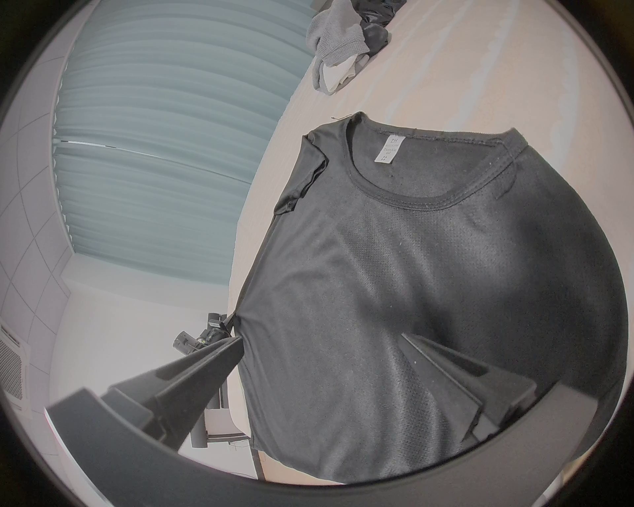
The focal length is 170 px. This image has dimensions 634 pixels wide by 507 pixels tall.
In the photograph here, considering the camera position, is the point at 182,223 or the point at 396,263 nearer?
the point at 396,263

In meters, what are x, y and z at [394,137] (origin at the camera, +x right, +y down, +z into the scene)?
(0.073, -0.109, 0.131)

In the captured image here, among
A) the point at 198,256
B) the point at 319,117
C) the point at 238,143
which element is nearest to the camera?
the point at 319,117

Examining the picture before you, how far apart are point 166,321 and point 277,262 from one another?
255.6cm

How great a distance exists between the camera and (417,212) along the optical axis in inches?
4.18

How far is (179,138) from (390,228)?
171.2 cm

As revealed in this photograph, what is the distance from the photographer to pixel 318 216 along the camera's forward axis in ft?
0.718

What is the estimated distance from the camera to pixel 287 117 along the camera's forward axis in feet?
2.236

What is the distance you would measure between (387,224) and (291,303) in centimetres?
17.1

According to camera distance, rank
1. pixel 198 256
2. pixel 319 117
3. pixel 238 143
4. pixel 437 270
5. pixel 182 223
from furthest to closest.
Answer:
pixel 198 256, pixel 182 223, pixel 238 143, pixel 319 117, pixel 437 270

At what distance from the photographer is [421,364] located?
0.065m

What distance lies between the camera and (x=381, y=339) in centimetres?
10.8

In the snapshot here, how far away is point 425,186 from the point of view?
103 millimetres

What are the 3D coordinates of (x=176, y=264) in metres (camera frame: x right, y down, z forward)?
(-1.846, 0.135, 1.858)

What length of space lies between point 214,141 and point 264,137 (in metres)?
0.410

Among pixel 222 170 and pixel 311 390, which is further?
pixel 222 170

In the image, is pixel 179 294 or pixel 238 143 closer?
pixel 238 143

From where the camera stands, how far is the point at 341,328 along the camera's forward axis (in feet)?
0.476

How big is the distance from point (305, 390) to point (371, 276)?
15.8 centimetres

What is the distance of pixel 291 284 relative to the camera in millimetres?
248

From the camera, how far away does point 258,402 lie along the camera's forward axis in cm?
28.1

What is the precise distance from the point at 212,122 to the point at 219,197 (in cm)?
68.5

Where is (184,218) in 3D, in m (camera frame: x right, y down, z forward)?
(-1.372, -0.370, 1.485)
